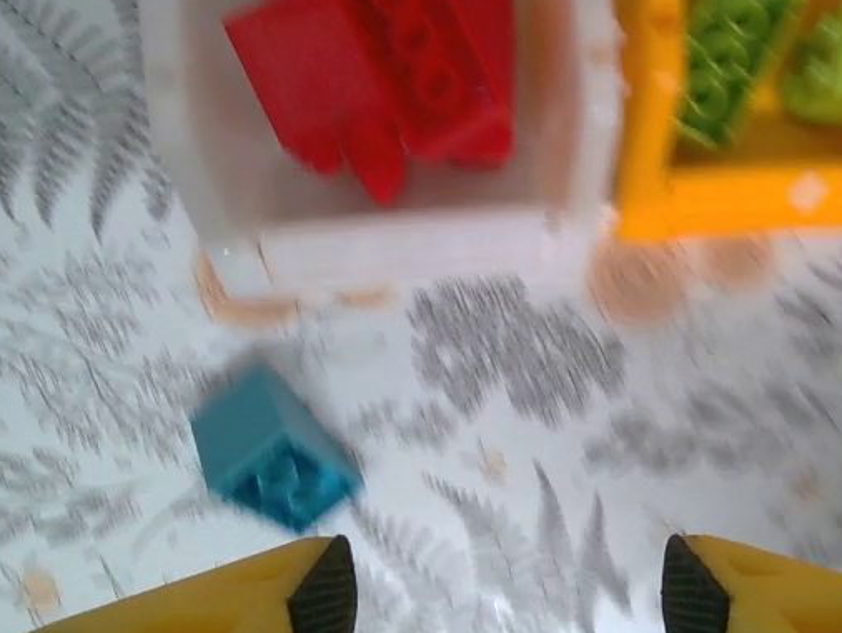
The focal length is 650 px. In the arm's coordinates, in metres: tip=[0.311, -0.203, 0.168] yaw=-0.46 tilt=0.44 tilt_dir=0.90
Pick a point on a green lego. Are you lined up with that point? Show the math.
Green lego: at (836, 85)
Going straight down, the gripper lands at: (465, 409)
Offset right in the image ≈ 0.129 m
Offset up in the image ≈ 0.114 m
Image right, in the arm's axes = (cos(yaw), sin(yaw)) = (cos(-0.46), sin(-0.46)) = (0.896, -0.444)
Image up, in the arm's axes = (-sin(yaw), cos(yaw)) = (0.444, 0.896)
Move = offset right · image right + offset up · image up = 0.129 · (0.896, -0.444) + 0.114 · (0.444, 0.896) = (0.166, 0.045) m
Target = tip + move = (0.311, -0.203) + (0.166, 0.045) = (0.477, -0.158) m
Distance to move = √(0.166² + 0.045²) = 0.172 m
Lined up (within 0.02 m)? 0.172 ≥ 0.02, so no
